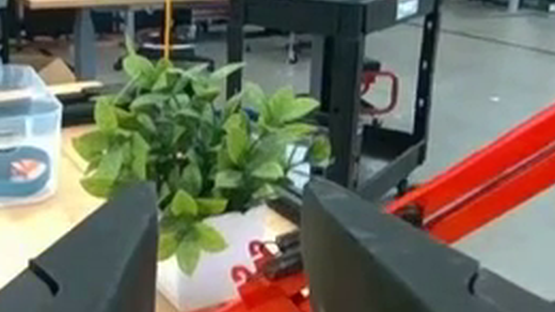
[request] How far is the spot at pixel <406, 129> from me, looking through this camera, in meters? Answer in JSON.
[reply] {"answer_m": 2.711}
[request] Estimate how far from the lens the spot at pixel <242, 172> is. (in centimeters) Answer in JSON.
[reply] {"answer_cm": 39.4}
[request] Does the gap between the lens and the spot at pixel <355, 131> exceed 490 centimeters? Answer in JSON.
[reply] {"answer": false}
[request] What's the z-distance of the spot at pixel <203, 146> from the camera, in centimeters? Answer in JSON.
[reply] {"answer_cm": 39.5}
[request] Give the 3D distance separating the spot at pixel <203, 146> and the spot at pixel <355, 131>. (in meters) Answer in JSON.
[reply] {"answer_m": 1.685}
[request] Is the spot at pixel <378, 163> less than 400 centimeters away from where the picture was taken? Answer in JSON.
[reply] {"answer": true}
